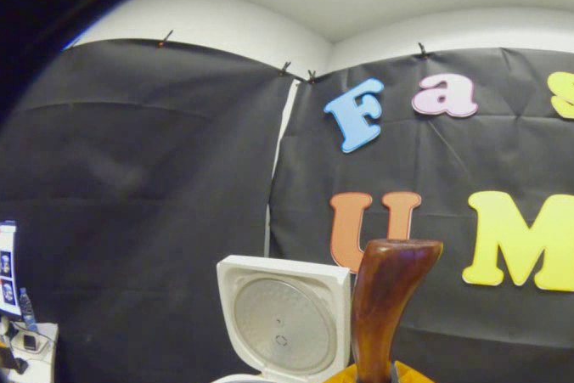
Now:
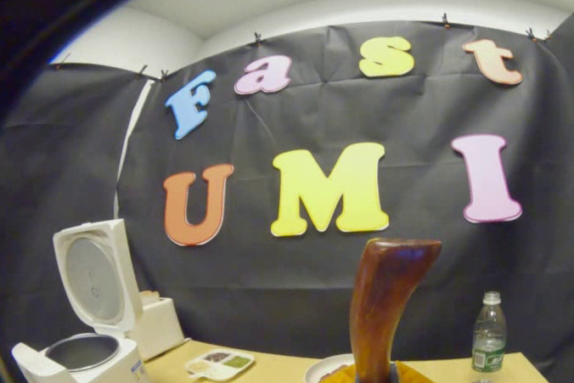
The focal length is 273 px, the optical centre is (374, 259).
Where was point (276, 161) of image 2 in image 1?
[472, 200]
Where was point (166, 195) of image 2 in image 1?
[334, 215]
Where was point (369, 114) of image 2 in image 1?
[569, 162]
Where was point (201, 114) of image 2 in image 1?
[373, 128]
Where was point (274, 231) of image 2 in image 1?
[466, 277]
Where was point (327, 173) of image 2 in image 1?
[529, 223]
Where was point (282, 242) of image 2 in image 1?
[472, 290]
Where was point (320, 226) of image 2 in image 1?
[517, 279]
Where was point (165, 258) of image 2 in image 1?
hidden
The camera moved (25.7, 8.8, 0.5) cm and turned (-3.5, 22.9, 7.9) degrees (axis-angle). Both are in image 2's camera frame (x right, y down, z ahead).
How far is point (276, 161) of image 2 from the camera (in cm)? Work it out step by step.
In image 1: (472, 200)
Lens distortion: too large to triangulate
Depth ≈ 74.5 cm
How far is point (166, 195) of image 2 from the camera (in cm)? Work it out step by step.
In image 1: (334, 215)
Lens distortion: too large to triangulate
Depth ≈ 75.3 cm
